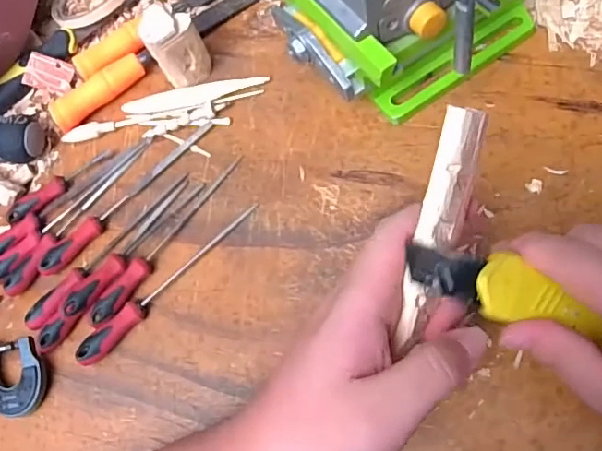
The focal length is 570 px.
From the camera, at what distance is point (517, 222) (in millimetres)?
316

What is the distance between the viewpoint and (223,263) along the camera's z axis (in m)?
0.347

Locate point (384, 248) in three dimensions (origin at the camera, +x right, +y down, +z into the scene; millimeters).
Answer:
(35, 10, 237)

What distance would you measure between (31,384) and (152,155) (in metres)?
0.177

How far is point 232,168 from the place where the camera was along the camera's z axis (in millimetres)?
369

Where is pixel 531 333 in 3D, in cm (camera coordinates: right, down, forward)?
(9.7, 4.7, 22.6)

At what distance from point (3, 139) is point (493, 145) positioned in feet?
1.140

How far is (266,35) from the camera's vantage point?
408mm

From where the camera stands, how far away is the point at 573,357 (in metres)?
0.218

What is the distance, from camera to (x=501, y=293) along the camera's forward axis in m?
0.228

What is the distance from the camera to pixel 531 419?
279 mm

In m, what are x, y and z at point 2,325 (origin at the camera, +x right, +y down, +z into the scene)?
(-0.210, 0.074, 0.359)

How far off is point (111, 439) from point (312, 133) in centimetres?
23.4

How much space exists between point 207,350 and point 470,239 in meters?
0.166

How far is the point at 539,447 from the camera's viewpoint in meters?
0.272

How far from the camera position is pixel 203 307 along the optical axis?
1.112 feet
